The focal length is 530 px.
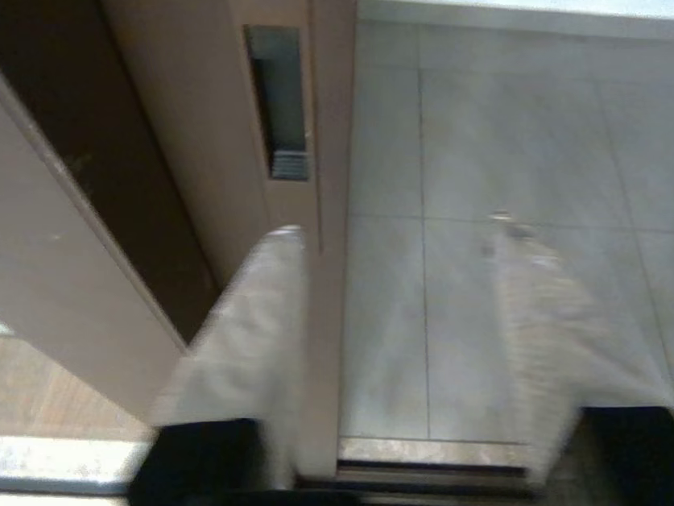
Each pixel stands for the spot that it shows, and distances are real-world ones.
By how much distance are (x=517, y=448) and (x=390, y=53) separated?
124.1cm

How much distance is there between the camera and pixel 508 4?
1.747 meters

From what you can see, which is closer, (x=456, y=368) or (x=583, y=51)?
(x=456, y=368)

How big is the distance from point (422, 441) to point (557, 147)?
3.104 feet

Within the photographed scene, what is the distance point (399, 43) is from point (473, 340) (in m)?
1.021

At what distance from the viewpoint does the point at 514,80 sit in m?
1.658

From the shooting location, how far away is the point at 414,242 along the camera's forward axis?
1.390 m

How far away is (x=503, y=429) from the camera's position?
1.163 metres

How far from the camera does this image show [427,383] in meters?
1.216

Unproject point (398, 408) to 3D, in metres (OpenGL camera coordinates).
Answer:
(0.141, -0.358, -1.190)

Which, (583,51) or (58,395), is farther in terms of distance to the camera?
(583,51)

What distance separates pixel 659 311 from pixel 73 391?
144.1 cm

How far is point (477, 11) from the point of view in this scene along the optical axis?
1.764 metres

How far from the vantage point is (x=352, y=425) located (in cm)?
116.3

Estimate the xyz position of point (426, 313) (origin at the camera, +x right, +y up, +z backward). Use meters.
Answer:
(0.223, -0.150, -1.297)

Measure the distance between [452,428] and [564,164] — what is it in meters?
0.839

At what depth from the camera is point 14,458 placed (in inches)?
45.65

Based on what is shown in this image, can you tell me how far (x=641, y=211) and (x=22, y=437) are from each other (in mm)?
1665

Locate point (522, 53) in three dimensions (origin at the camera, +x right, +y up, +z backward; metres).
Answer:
(0.608, 0.653, -1.714)

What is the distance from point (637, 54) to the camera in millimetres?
1716
